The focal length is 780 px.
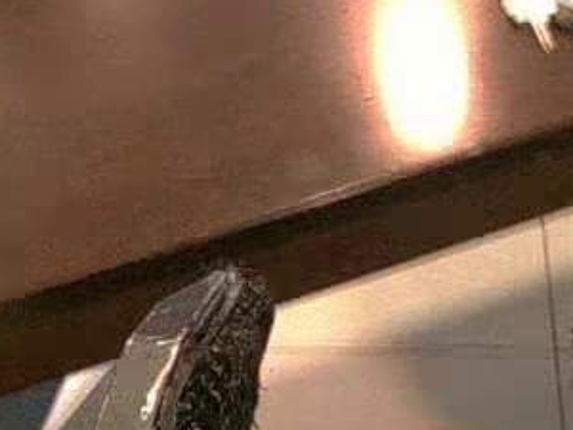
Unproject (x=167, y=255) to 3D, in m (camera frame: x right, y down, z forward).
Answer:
(-0.051, 0.017, 0.343)

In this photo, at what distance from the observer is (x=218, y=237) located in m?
0.35

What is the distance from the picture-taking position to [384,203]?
0.36m

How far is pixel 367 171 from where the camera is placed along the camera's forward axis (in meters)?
0.36

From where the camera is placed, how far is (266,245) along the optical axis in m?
0.36

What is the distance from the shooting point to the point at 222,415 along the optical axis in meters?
0.09

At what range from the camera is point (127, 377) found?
0.08m

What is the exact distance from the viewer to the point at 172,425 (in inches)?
3.00

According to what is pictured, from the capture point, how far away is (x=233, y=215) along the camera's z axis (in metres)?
0.35

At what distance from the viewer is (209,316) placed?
9.1cm
